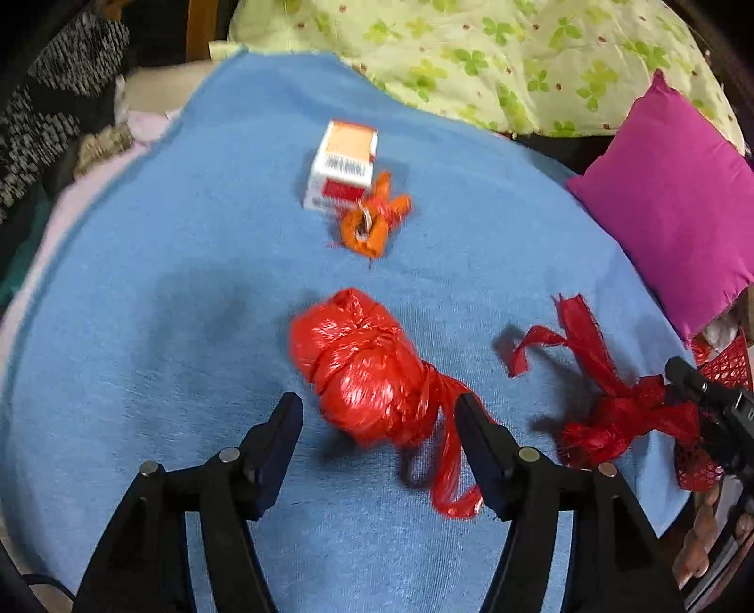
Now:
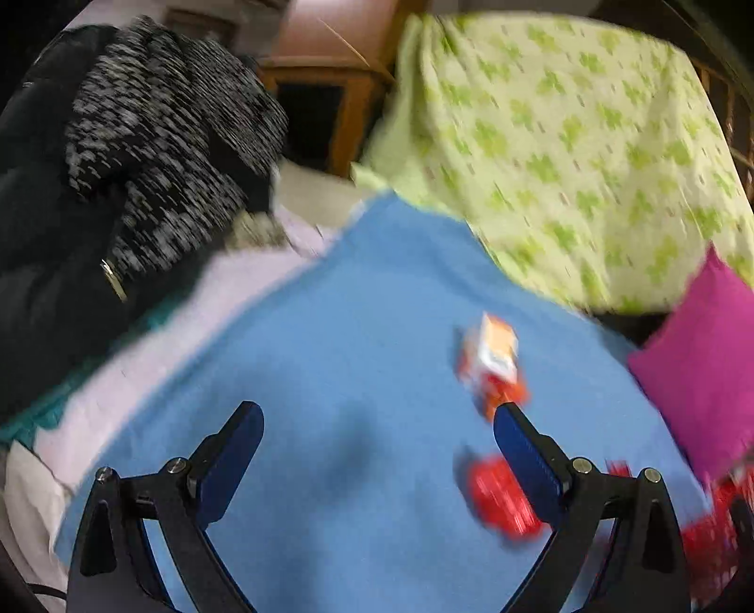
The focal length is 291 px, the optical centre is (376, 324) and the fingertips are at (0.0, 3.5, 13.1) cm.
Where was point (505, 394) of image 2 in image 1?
[359, 205]
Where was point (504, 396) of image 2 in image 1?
[359, 207]
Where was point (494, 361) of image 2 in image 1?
[335, 166]
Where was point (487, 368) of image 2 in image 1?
[323, 176]
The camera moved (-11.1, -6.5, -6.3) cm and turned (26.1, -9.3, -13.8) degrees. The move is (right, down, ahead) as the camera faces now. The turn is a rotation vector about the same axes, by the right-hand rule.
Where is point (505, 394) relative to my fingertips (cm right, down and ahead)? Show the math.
In image 1: (359, 205)
Lens distortion: too large to triangulate
Depth by eye ≈ 30.1 cm
Right of the camera ≈ 14.7 cm
Down from the camera ≈ 8.0 cm
Offset = (right, down, depth) - fingertips = (14.7, 8.0, 30.1) - (0.0, 3.5, 13.1) = (14.7, 4.5, 17.0) cm
Between the fingers? no
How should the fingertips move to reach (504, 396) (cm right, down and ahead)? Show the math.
In image 1: (359, 207)
Lens distortion: too large to triangulate
Depth by eye ≈ 30.0 cm
Right of the camera ≈ 14.4 cm
Down from the camera ≈ 8.2 cm
Offset = (right, down, depth) - fingertips = (14.4, 8.2, 30.0) - (0.0, 3.5, 13.1) = (14.4, 4.7, 16.9) cm
Between the fingers? no
